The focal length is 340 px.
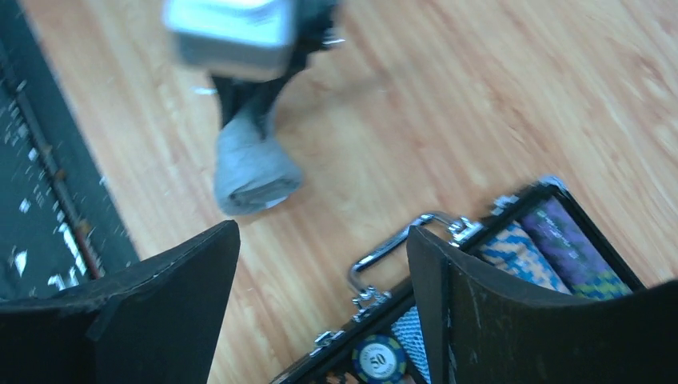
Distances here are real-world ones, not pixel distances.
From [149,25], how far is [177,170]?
0.485 ft

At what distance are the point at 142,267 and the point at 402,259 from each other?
9.24 inches

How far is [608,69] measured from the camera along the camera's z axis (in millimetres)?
374

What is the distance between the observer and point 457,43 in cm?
35.9

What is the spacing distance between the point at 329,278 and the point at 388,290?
0.050m

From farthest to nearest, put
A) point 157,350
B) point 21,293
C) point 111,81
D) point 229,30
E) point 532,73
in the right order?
point 532,73, point 111,81, point 21,293, point 229,30, point 157,350

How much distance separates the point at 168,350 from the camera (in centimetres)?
8.9

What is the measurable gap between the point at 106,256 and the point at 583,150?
0.455 m

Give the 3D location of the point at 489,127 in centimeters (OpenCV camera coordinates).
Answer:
(15.3, -6.2, 33.9)

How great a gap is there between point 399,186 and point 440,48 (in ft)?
0.517

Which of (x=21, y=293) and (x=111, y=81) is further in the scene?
(x=111, y=81)

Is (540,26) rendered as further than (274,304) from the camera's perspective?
Yes

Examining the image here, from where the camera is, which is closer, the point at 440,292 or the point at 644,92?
the point at 440,292

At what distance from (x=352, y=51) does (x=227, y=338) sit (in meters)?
0.284

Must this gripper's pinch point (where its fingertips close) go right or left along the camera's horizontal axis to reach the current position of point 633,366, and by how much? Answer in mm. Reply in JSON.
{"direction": "right", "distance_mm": 42}

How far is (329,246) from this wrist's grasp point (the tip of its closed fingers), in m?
0.147

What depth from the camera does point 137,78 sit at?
30.9 centimetres

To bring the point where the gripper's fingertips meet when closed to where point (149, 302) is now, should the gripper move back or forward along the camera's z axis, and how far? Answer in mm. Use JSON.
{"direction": "back", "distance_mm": 69}

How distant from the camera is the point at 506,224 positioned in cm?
27.2

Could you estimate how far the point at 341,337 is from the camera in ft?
0.800

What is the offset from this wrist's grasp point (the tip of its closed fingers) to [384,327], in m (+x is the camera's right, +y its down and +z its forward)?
(0.043, 0.085, 0.108)

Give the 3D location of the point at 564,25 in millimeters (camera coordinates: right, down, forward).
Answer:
(257, -185, 382)

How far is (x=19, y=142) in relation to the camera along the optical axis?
284mm

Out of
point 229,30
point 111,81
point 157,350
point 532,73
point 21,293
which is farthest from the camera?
point 532,73

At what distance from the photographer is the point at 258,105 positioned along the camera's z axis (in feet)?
0.794

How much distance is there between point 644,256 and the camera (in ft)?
1.070

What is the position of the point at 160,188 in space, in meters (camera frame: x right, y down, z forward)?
(-0.148, -0.001, 0.288)
